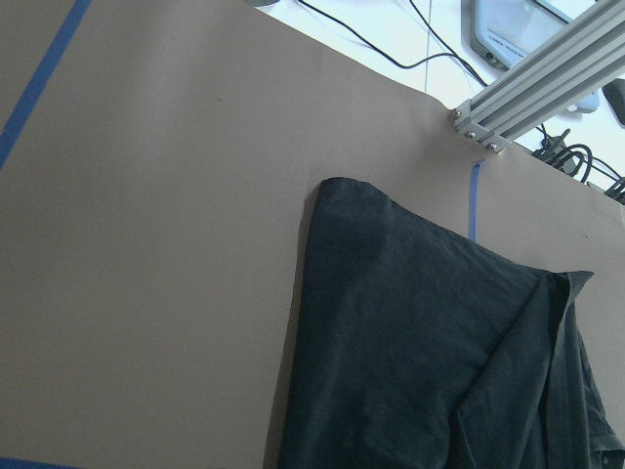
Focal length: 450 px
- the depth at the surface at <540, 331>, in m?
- 0.454 m.
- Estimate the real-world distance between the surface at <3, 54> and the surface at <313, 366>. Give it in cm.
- 30.9 cm.
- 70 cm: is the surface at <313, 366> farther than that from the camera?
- No.
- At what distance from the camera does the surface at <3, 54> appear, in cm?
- 31.1 cm.
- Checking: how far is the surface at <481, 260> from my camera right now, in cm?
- 44.9 cm.
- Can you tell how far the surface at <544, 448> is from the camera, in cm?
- 41.2 cm.
